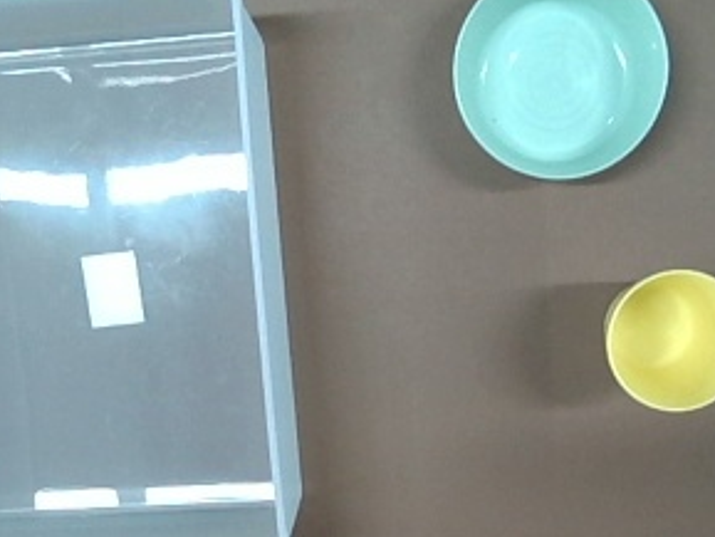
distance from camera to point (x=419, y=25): 60.0 cm
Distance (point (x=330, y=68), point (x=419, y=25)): 6.0 cm
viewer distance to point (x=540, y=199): 59.5 cm
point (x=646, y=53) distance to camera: 55.7 cm
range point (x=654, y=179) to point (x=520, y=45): 11.4 cm
